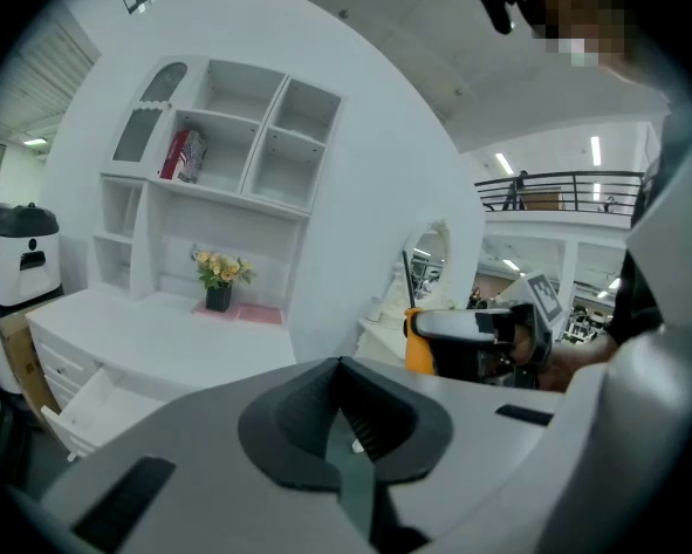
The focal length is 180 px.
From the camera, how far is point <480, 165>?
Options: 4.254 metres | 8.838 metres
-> 4.254 metres
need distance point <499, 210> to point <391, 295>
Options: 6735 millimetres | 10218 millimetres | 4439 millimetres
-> 4439 millimetres
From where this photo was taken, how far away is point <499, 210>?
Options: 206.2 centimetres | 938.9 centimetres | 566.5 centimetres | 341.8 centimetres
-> 341.8 centimetres
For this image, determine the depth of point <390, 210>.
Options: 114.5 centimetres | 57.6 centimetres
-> 114.5 centimetres
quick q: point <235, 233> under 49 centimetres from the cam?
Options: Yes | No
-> No
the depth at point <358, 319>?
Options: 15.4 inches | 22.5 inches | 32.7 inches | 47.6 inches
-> 47.6 inches
